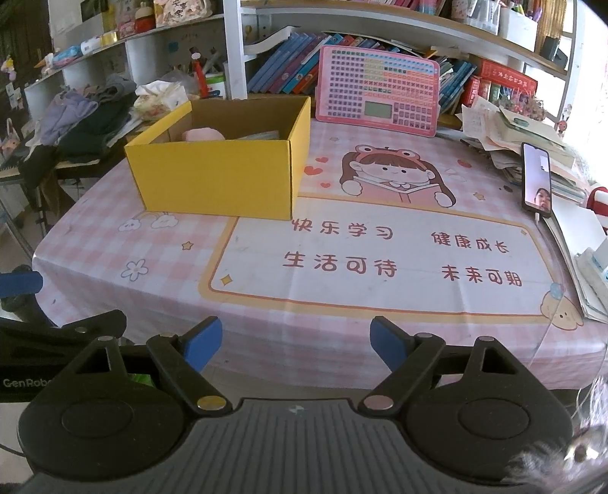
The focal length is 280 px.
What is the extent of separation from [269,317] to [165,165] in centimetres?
24.4

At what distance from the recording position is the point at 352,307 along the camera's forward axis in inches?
11.40

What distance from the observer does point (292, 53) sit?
64.1cm

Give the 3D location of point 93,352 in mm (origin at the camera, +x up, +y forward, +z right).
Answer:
(-30, 67, -62)

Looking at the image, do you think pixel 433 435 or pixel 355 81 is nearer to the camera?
pixel 433 435

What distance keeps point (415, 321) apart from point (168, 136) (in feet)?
1.54

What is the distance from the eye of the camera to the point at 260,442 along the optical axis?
0.148ft

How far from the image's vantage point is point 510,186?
0.48 m

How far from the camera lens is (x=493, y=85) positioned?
1.933 ft

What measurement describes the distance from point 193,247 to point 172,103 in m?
0.45

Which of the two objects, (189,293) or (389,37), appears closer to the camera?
(189,293)

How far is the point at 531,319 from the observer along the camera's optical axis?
26.1 centimetres

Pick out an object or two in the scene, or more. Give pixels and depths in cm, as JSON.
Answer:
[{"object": "box", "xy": [217, 178], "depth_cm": 34.9}, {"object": "bookshelves", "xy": [379, 23], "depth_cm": 63.4}]

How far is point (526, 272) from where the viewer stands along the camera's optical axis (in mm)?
314

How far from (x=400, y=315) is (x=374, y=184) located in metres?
0.25

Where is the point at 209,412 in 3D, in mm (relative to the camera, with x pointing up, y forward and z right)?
(-34, 53, -18)

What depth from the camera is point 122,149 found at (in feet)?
1.88

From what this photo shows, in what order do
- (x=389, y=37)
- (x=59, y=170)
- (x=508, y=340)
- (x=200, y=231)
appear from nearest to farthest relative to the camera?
(x=508, y=340), (x=200, y=231), (x=59, y=170), (x=389, y=37)
